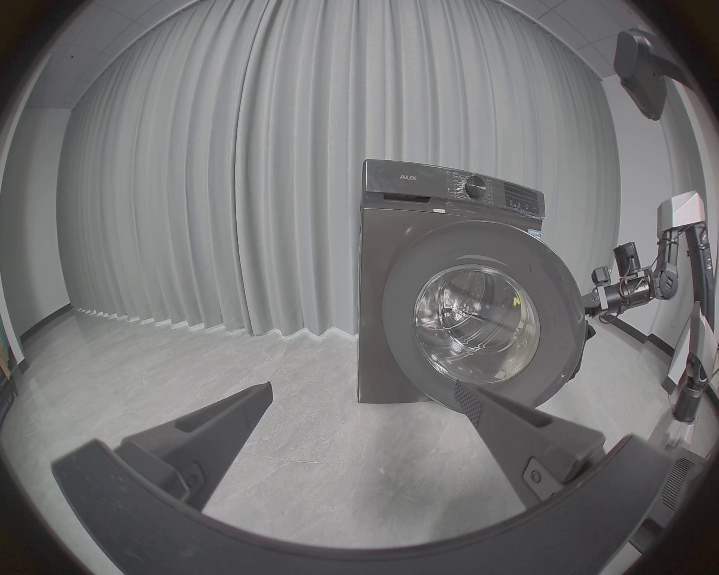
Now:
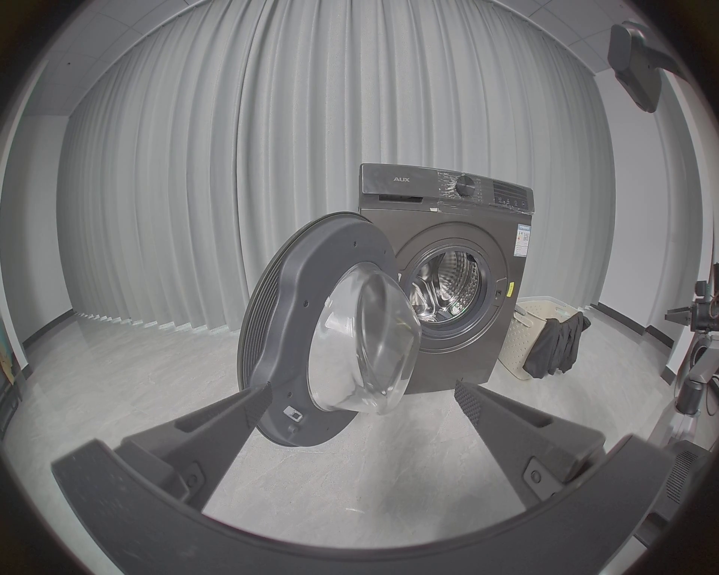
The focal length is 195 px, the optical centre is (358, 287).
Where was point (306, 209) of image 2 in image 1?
[306, 207]
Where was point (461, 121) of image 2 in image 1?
[468, 121]
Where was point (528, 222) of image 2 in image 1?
[538, 227]
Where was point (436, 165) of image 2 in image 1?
[444, 165]
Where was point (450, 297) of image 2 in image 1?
[453, 302]
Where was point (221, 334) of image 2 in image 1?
[217, 333]
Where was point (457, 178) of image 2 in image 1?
[467, 178]
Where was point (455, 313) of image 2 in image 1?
[458, 320]
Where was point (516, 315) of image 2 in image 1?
[521, 323]
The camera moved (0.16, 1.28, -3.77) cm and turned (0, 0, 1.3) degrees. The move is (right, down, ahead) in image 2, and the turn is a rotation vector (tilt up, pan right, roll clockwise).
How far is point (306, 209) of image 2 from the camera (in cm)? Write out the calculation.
Match in image 1: (306, 207)
Lens distortion: small
With the camera's turn undone = (306, 207) rotated by (0, 0, -1.3) degrees = (304, 208)
Disparity in x = 304 - 306 = -2 px, too small to triangulate
Depth by eye ≈ 97.9 cm
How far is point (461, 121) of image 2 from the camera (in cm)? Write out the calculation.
Match in image 1: (468, 121)
Lens distortion: too large to triangulate
Depth by eye ≈ 83.0 cm
